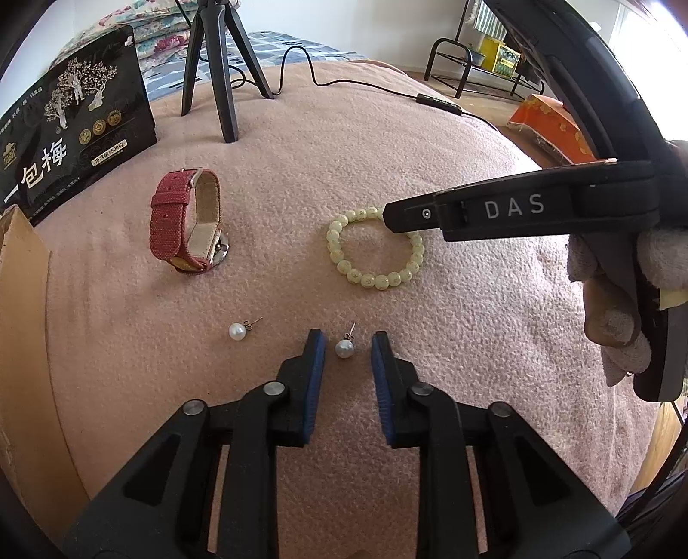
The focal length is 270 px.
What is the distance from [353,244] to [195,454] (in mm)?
135

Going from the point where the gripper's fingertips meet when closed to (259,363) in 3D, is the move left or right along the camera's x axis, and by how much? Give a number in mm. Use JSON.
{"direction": "left", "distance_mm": 40}

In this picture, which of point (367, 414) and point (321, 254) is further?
point (321, 254)

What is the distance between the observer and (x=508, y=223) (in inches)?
2.84

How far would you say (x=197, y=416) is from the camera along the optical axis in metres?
0.060

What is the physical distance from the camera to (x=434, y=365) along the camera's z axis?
124 millimetres

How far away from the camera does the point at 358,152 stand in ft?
0.706

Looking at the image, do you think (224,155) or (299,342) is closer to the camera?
(299,342)

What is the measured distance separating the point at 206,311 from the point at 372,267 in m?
0.095

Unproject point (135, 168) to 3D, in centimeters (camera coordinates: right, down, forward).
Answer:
(-20.9, -10.2, 18.7)

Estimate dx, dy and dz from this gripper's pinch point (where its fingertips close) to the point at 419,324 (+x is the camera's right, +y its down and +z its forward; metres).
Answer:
(0.039, -0.006, 0.004)

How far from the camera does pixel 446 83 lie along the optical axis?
1.369m

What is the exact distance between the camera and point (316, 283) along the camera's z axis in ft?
0.465

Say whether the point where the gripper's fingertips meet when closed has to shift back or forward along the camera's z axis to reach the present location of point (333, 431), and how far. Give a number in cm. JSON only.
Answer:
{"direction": "back", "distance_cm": 2.8}

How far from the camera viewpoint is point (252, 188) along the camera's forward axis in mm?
178

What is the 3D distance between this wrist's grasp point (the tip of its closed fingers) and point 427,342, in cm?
4.3

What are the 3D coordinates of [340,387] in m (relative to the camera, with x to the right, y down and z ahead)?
(-0.002, 0.053, 0.114)

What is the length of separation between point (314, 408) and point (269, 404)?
0.016m

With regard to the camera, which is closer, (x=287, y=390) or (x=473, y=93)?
(x=287, y=390)

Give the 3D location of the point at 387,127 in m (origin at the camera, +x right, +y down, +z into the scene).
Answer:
(0.045, -0.155, 0.254)

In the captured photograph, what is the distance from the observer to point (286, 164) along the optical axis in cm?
19.7

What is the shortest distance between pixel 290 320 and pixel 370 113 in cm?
25.8

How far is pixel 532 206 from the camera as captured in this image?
63 millimetres

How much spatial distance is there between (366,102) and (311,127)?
4.23 inches

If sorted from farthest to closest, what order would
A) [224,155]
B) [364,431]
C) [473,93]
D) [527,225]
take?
1. [473,93]
2. [224,155]
3. [364,431]
4. [527,225]

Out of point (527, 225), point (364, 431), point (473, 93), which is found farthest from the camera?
point (473, 93)

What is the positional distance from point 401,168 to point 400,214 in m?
0.084
